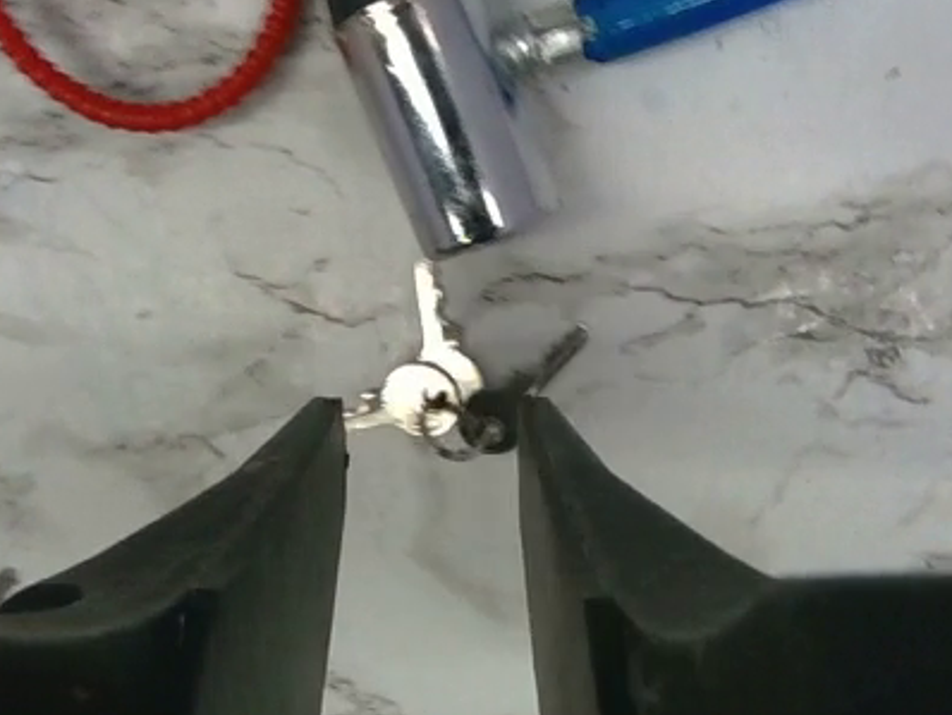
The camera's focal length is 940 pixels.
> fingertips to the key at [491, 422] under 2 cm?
no
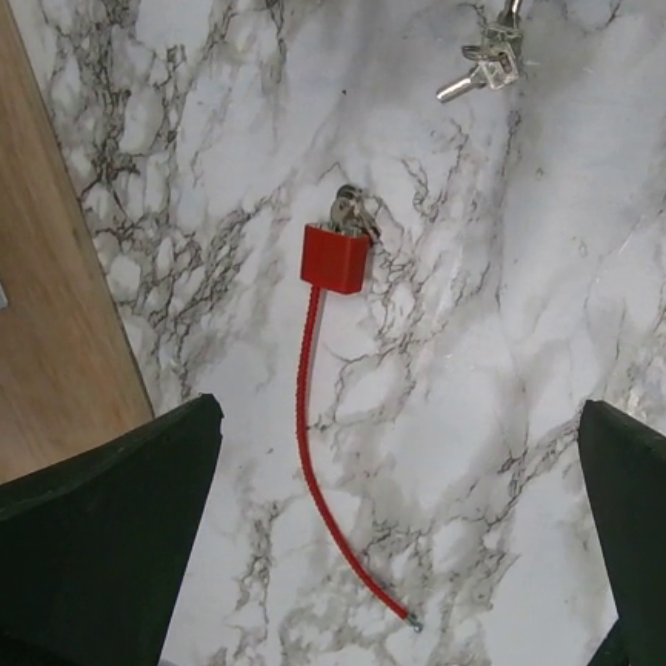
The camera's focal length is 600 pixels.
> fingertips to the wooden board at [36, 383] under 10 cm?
no
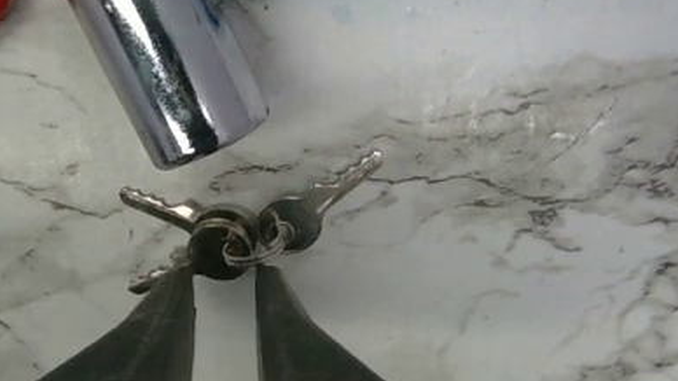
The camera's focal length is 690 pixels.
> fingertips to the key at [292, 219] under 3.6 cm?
yes
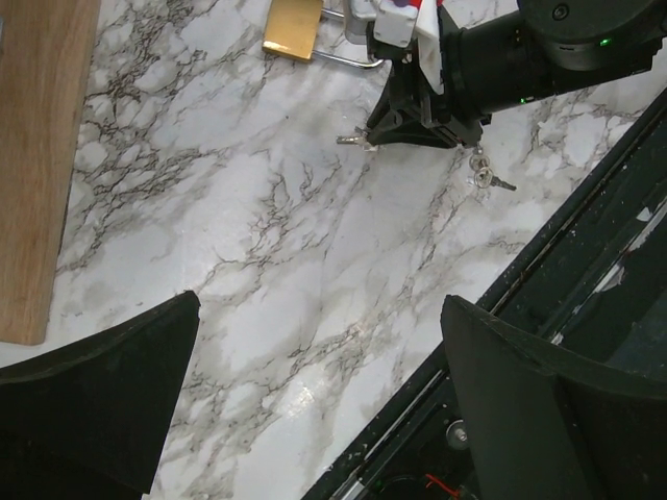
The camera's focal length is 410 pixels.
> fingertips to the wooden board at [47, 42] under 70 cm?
yes
